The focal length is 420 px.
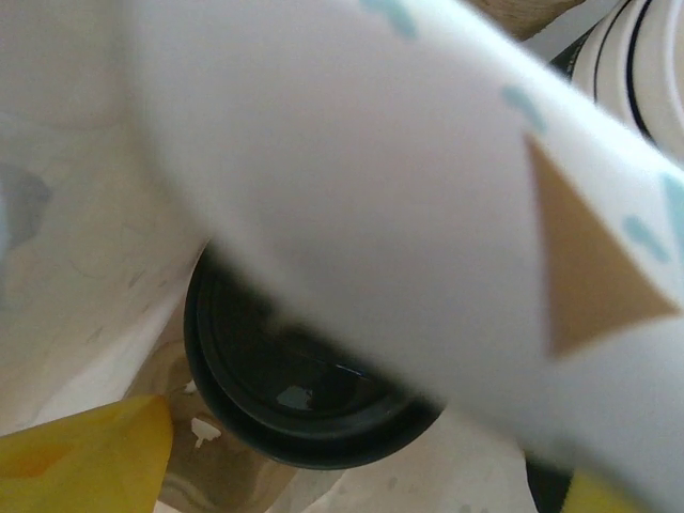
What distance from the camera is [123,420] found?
0.255ft

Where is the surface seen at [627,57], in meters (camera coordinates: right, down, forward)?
(0.100, -0.069, 0.143)

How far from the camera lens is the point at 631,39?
14.2 centimetres

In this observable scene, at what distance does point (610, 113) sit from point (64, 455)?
0.627ft

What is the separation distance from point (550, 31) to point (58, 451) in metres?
0.32

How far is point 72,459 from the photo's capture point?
0.219ft

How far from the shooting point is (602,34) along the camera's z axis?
6.28 inches

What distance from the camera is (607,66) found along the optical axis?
0.15 meters

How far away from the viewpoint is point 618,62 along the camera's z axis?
14.7cm

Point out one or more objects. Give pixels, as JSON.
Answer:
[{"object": "blurred white bag wall", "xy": [406, 191]}]

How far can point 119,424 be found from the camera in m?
0.08

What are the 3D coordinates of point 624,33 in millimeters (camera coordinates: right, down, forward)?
(100, -78, 145)

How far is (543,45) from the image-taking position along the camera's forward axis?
0.865 ft
